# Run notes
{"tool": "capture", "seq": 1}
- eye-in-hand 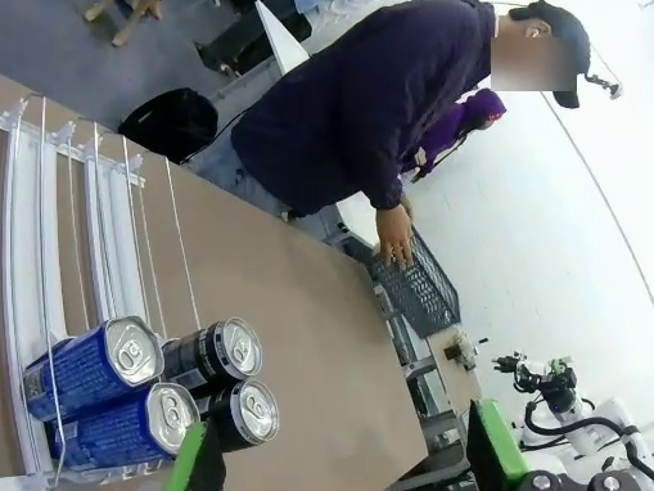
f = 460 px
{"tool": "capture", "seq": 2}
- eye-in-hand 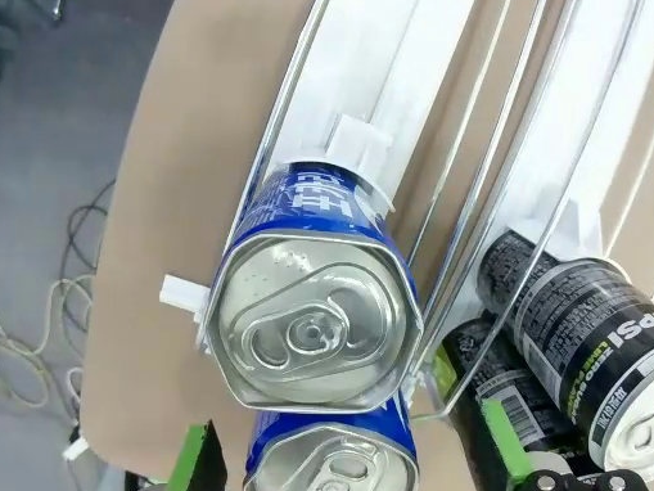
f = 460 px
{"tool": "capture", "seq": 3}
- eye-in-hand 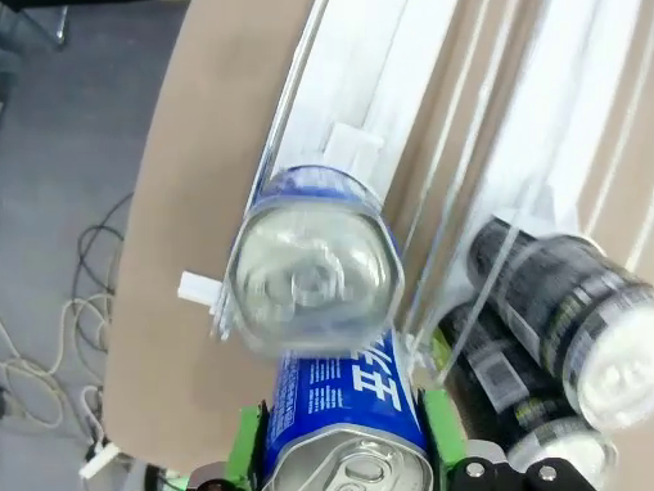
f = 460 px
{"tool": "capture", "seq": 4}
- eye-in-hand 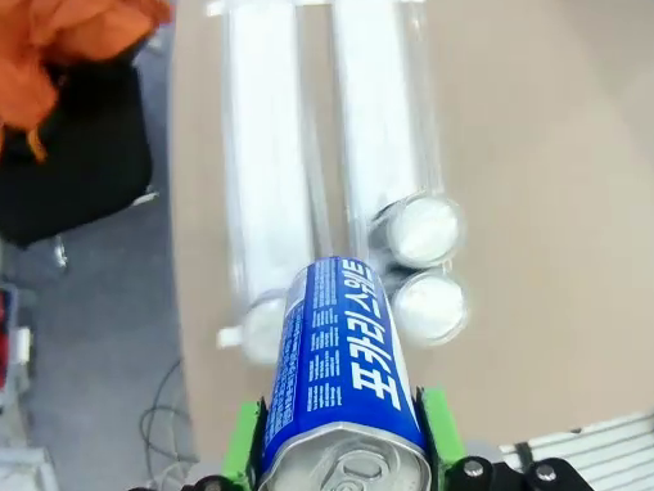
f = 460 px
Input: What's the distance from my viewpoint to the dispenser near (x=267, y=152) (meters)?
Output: It's about 0.47 m away.
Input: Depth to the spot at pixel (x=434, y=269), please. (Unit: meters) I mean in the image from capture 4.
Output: The spot at pixel (x=434, y=269) sits about 0.34 m away.
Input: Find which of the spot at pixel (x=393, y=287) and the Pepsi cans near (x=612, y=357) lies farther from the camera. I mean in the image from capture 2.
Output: It's the Pepsi cans near (x=612, y=357).
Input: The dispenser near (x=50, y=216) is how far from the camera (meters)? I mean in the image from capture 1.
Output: 0.43 m.
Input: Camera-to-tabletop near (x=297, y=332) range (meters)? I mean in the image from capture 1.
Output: The tabletop near (x=297, y=332) sits about 0.84 m away.
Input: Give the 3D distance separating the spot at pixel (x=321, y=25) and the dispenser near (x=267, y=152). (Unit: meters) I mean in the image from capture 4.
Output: Straight line: 0.16 m.
